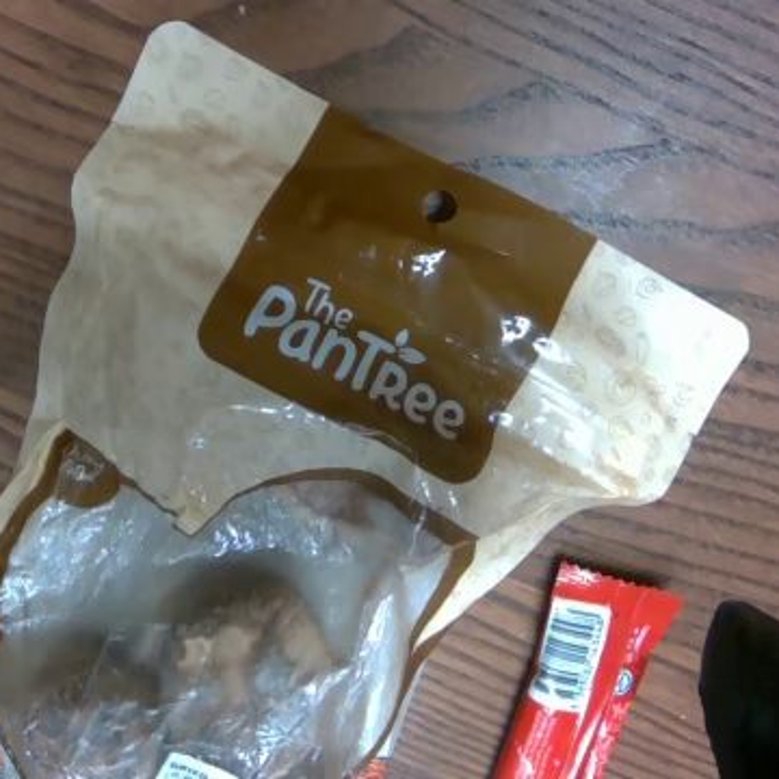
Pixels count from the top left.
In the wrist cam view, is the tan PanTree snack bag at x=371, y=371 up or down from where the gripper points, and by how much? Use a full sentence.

According to the wrist camera, the tan PanTree snack bag at x=371, y=371 sits relative to the claw's center line at 0.008 m up.

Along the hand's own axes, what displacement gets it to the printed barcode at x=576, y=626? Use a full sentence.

The fingertips will meet the printed barcode at x=576, y=626 after a gripper-frame move of 0.068 m right, 0.068 m down and 0.071 m forward.

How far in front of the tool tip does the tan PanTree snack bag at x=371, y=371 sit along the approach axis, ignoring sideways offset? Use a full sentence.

The axial distance from the jaws to the tan PanTree snack bag at x=371, y=371 is 0.070 m.

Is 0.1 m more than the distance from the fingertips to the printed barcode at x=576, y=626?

no

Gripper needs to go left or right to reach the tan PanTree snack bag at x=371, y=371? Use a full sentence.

Measured against the claw, the tan PanTree snack bag at x=371, y=371 lies right.

